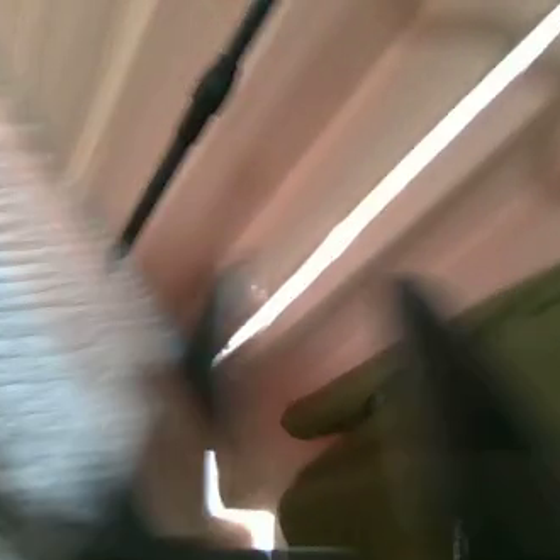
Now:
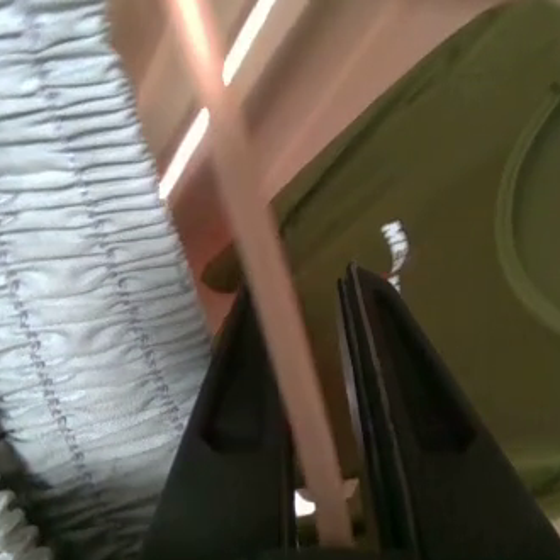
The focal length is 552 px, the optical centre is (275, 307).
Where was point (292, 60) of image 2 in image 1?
[408, 239]
